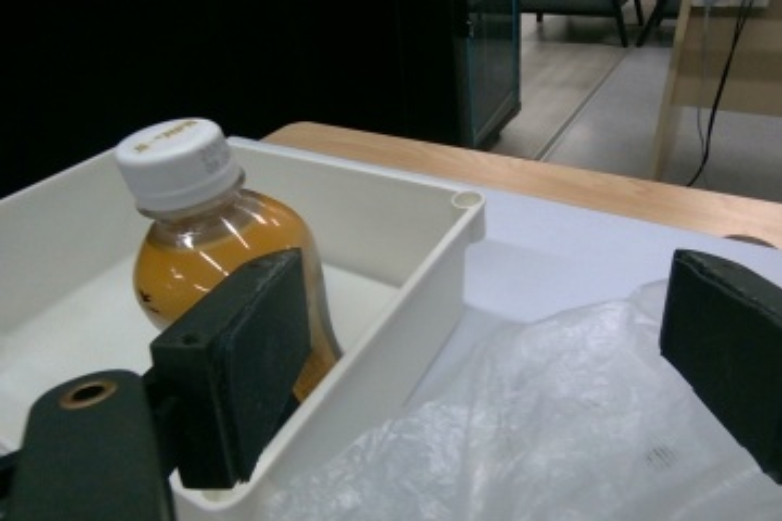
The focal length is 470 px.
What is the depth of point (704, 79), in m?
1.296
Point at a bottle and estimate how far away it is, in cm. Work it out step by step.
Position in the image: (222, 224)
Opposite edges: (155, 322), (285, 204)
Apparent size = sqrt((285 - 155)^2 + (322 - 204)^2) = 176 px
Physical size: about 5.5 cm
Depth = focal length * physical size / apparent size = 470 * 5.5 / 176 = 14.7 cm
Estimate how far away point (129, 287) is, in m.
0.352
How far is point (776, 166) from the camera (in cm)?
171.3
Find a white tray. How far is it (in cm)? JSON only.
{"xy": [394, 222], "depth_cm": 30.5}
